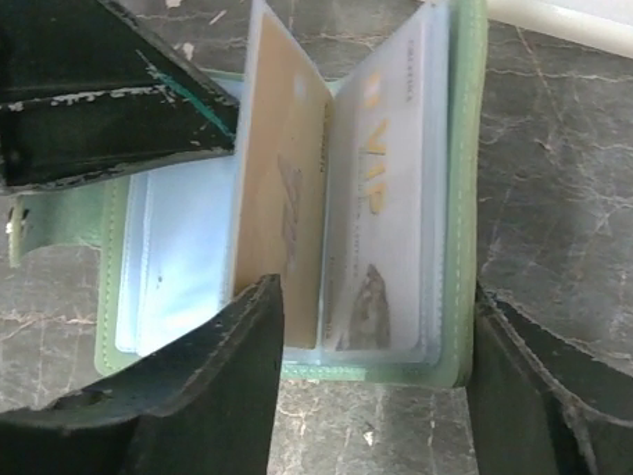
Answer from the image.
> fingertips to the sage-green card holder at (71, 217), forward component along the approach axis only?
Something like 58mm.
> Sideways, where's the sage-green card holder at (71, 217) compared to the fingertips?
About 111mm left, I think.
